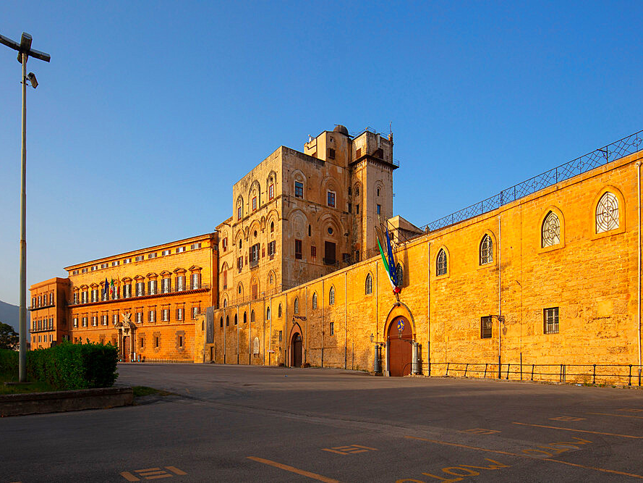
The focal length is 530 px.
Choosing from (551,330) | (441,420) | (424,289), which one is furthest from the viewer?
(424,289)

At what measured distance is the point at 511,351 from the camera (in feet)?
69.7

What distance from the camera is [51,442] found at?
814 cm

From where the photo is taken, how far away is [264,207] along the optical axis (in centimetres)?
5489

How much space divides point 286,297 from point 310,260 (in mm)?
9362

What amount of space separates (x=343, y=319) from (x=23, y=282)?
71.5 ft

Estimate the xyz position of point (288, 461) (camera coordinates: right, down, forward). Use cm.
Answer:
(-40, 265, 637)

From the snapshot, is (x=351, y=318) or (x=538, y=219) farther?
(x=351, y=318)

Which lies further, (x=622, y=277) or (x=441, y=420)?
(x=622, y=277)

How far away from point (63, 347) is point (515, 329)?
16408mm

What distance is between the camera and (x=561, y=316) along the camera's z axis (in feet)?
62.9

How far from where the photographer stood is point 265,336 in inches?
1891

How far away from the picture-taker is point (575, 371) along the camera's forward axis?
723 inches

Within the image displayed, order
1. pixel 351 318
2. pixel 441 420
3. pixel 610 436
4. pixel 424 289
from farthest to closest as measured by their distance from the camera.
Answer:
1. pixel 351 318
2. pixel 424 289
3. pixel 441 420
4. pixel 610 436

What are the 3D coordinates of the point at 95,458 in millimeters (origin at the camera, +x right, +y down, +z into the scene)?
(-2887, 2766, 6697)

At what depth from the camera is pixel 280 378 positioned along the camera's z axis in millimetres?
25208

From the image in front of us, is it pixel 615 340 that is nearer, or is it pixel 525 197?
pixel 615 340

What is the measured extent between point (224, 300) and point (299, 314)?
2288 cm

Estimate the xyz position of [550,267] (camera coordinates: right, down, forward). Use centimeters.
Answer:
(853, 97, 1980)

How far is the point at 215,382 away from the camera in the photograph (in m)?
21.9

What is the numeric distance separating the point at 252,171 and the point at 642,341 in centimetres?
4744

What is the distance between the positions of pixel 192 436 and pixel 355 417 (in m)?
3.55

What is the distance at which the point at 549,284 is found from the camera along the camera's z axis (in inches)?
779
